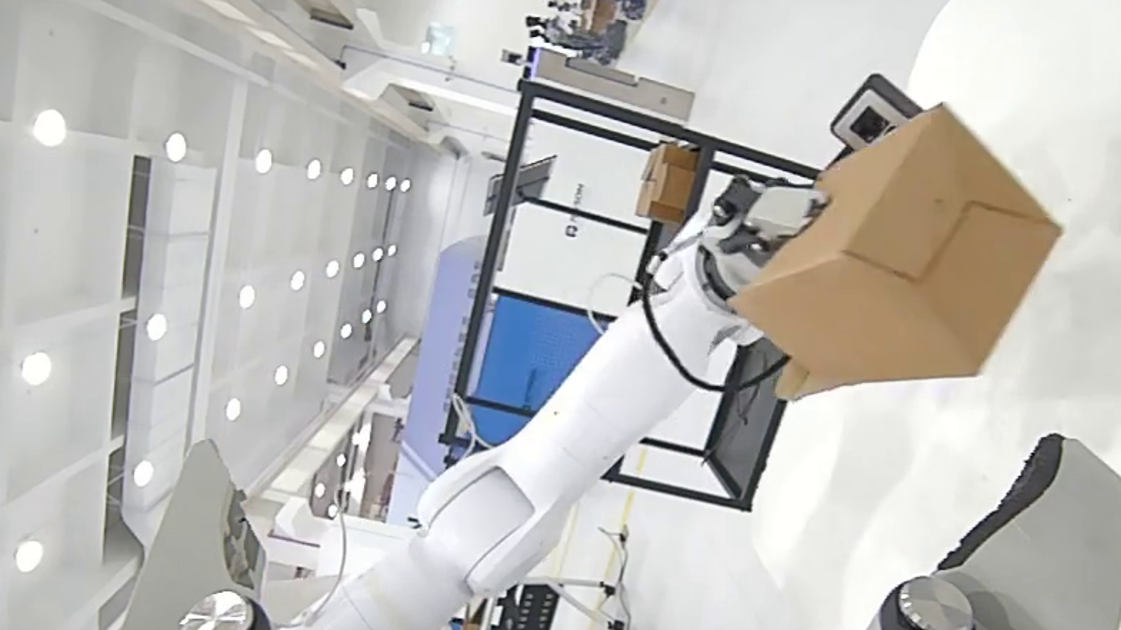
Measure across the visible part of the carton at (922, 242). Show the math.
True size ≈ 14.4 cm
Edges: (815, 393), (989, 149)
Apparent size = sqrt((989 - 815)^2 + (393 - 149)^2) = 300 px
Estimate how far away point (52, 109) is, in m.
3.466
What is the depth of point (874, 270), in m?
0.265
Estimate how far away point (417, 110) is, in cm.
593.2
